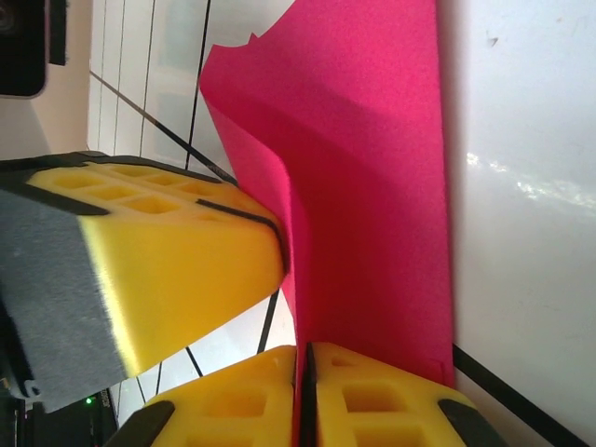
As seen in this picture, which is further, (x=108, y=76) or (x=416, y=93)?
(x=108, y=76)

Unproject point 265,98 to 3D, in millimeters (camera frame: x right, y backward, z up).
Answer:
(-11, -123, 43)

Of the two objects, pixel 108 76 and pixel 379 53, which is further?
pixel 108 76

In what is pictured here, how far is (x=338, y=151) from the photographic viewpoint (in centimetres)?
9.6

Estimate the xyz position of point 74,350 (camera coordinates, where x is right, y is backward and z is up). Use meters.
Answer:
(-0.049, -0.079, -0.027)

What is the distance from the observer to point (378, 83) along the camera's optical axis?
85 mm

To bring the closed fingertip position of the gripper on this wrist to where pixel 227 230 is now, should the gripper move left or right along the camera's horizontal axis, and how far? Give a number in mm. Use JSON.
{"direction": "left", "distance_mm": 17}

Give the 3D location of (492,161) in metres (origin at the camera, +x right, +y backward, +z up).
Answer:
(0.036, -0.067, 0.012)

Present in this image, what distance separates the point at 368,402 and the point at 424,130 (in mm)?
56

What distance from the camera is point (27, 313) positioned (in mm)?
81

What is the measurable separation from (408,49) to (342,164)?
30 millimetres

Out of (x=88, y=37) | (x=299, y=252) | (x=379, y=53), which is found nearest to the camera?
(x=379, y=53)

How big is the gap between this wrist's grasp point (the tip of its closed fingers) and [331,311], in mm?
15

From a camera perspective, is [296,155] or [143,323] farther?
[296,155]

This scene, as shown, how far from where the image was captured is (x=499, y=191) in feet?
0.216

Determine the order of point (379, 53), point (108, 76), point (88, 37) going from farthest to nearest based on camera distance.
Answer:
point (88, 37), point (108, 76), point (379, 53)

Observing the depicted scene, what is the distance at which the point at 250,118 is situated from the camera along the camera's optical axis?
0.434ft

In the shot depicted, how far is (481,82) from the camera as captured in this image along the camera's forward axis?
6.8 cm

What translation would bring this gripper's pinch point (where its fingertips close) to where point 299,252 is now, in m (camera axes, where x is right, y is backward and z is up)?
(-0.002, -0.012, 0.027)

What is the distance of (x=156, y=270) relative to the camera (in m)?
0.073

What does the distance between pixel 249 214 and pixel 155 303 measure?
0.101 feet

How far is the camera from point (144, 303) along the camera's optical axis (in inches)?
2.87

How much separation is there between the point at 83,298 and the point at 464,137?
83 mm

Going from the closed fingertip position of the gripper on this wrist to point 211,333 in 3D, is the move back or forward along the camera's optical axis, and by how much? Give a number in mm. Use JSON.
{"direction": "forward", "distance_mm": 79}

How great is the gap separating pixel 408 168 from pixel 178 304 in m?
0.056

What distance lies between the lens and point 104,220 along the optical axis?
7.0 centimetres

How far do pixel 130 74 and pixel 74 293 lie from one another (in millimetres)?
276
